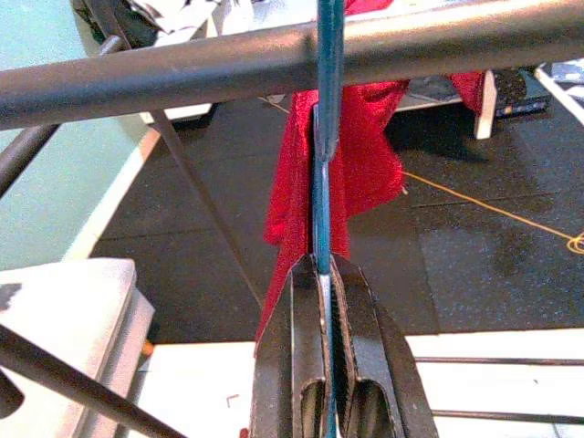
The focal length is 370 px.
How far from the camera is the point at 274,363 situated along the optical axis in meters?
0.071

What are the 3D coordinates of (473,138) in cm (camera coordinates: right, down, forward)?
(68.1, -28.4, 137.8)

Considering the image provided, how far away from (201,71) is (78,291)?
87.3 cm

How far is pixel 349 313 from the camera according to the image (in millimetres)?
78

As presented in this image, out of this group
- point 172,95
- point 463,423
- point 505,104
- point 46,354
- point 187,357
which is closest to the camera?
point 172,95

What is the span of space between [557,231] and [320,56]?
4.010ft

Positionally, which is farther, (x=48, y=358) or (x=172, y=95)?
(x=48, y=358)

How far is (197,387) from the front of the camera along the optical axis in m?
0.968

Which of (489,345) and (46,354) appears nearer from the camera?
(46,354)

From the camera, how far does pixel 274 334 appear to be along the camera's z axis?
3.06 inches

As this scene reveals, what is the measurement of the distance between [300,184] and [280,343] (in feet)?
0.194

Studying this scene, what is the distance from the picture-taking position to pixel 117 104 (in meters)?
0.113

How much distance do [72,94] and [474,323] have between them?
99.2 cm

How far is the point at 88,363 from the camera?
2.395ft

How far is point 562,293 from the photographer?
90.3 cm

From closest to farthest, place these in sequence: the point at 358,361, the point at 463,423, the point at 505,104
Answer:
the point at 358,361
the point at 463,423
the point at 505,104

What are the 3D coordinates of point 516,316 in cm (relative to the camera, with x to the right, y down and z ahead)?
(54.5, 25.2, 88.8)

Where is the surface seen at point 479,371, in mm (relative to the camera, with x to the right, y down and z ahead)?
(427, 364, 833)

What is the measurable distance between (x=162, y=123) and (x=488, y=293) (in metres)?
0.893

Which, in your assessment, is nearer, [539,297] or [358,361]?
[358,361]

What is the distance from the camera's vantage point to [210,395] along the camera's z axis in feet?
3.087

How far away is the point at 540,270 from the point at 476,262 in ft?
0.503

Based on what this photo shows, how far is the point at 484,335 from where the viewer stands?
0.882 m
